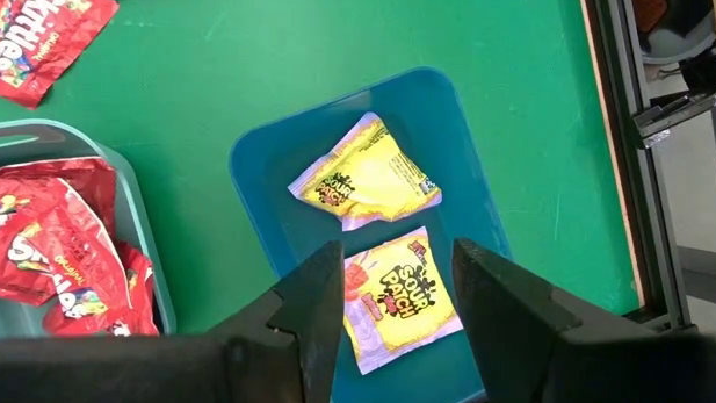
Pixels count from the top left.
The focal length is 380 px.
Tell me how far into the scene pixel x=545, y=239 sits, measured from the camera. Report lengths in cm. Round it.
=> Around 29 centimetres.
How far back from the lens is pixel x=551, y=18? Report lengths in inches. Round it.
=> I'd say 11 inches.
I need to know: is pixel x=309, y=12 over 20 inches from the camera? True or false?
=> False.
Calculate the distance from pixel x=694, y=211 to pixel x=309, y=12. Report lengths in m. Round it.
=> roughly 1.38 metres
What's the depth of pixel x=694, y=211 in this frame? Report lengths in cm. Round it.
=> I'd say 113 centimetres.
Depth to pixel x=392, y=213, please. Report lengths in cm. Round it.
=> Roughly 24 centimetres.
